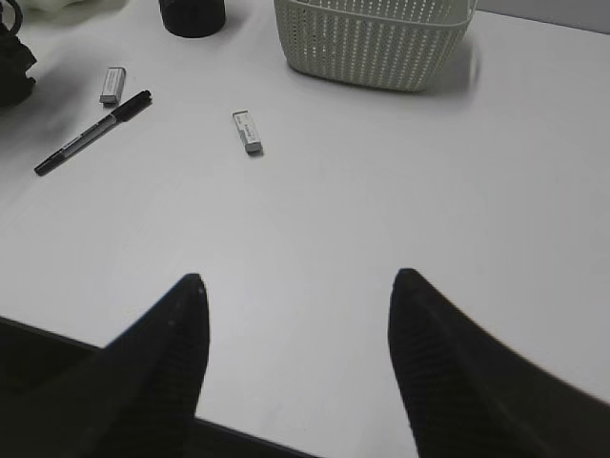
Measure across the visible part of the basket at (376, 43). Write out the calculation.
True span ~ 17.9 cm
Edges: (282, 45), (455, 45)
Span in pixels = 455 - 282 = 173 px
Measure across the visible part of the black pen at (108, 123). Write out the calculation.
True span ~ 13.4 cm
Edges: (35, 172), (151, 95)
Span in pixels = sqrt((151 - 35)**2 + (172 - 95)**2) = 139 px
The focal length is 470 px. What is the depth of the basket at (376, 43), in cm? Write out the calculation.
Distance = focal length * true span / span in pixels = 470 * 17.9 / 173 = 48.6 cm
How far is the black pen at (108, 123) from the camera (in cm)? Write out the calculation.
Distance = focal length * true span / span in pixels = 470 * 13.4 / 139 = 45.3 cm
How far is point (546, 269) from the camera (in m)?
0.39
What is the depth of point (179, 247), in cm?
39.1
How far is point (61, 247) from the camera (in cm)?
38.7
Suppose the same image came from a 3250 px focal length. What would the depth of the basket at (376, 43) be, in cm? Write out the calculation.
Distance = focal length * true span / span in pixels = 3250 * 17.9 / 173 = 336.3 cm
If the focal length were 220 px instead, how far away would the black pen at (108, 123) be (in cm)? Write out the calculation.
Distance = focal length * true span / span in pixels = 220 * 13.4 / 139 = 21.2 cm
